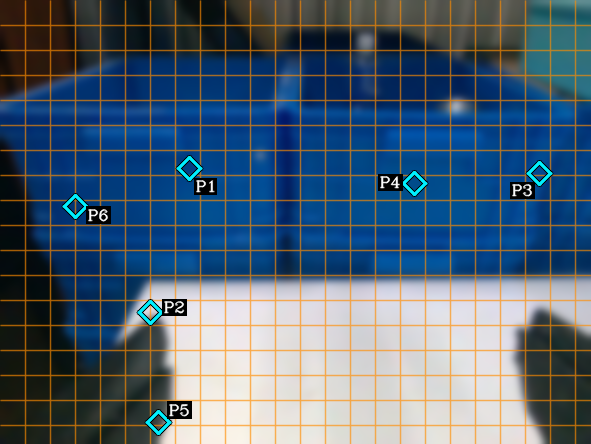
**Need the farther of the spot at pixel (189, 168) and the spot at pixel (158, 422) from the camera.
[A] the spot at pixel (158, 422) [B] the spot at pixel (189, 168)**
[B]

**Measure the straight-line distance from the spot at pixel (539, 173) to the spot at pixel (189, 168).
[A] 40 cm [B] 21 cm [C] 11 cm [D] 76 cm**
[A]

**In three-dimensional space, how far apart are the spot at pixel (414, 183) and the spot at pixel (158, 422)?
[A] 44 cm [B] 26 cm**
[A]

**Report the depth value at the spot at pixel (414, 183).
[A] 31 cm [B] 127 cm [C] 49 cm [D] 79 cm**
[C]

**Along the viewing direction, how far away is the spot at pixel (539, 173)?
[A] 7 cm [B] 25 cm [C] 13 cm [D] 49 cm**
[D]

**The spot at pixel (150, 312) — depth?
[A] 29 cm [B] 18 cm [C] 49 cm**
[C]

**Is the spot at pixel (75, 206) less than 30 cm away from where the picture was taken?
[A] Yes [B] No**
[B]

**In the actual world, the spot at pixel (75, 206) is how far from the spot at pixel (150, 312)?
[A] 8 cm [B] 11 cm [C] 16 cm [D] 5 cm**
[C]

